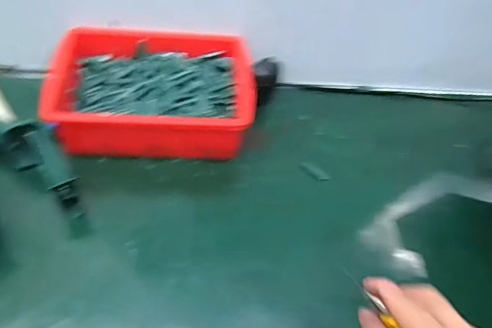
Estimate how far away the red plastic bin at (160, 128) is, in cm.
51.4
